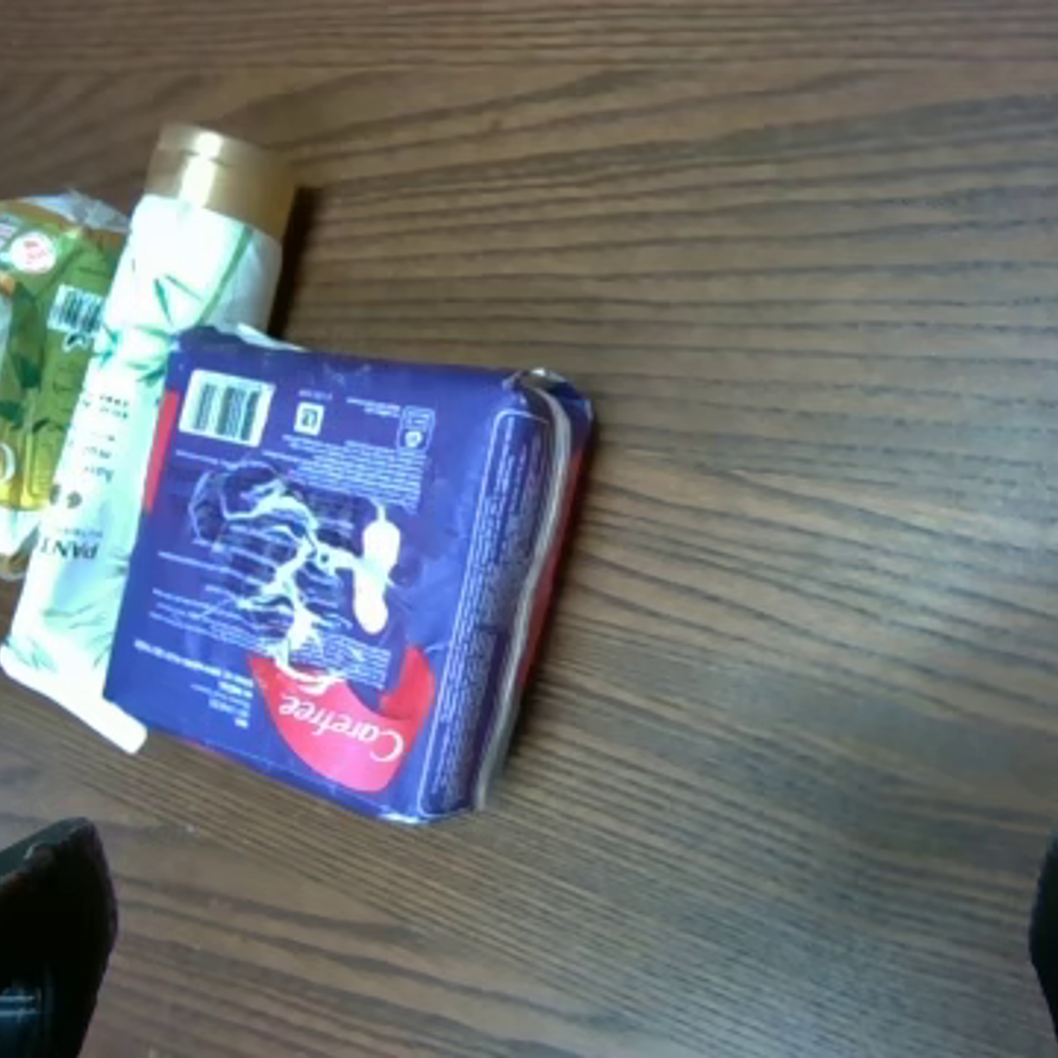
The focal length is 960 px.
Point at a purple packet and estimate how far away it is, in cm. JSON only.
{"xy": [357, 480], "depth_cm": 25.8}
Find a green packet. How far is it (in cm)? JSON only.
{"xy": [57, 236], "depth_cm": 32.7}
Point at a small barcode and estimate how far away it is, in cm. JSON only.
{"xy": [227, 401], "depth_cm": 27.7}
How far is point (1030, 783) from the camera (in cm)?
24.1
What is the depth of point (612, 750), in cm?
28.5
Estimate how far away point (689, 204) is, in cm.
29.0
